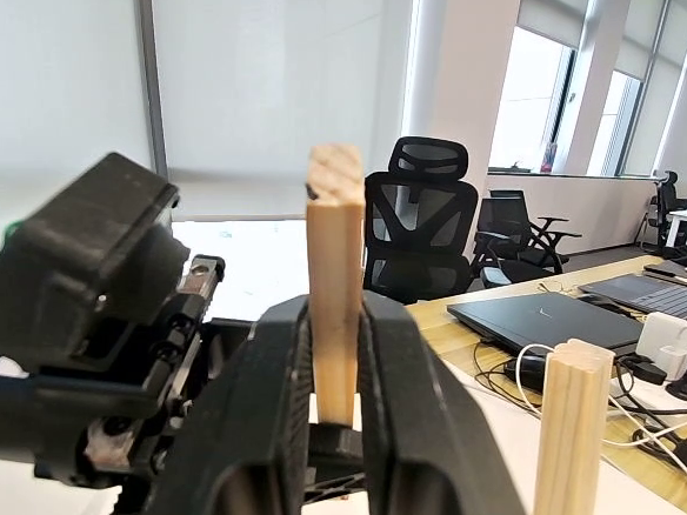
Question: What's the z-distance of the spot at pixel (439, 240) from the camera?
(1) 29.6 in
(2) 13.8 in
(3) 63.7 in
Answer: 3

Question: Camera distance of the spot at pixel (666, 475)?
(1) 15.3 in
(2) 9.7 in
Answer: 1

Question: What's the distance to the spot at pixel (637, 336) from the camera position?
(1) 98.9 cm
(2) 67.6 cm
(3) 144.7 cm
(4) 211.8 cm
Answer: 2

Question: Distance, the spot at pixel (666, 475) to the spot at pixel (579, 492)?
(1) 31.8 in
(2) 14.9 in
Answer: 2

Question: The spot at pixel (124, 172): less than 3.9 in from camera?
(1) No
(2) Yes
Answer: 2

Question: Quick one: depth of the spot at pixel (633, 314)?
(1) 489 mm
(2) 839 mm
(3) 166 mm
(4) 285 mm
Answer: 2

